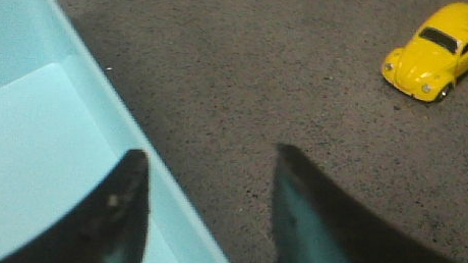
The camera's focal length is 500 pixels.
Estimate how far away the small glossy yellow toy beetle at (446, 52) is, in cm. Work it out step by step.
True size ≈ 4.5 cm
Edges: (422, 25), (464, 72)
Size in pixels = √((464 − 422)² + (72 − 25)²) = 63 px
Depth = focal length × true size ÷ size in pixels = 500 × 4.5 ÷ 63 = 35.7 cm
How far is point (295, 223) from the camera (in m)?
0.099
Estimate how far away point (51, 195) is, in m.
0.087
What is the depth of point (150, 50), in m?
0.452
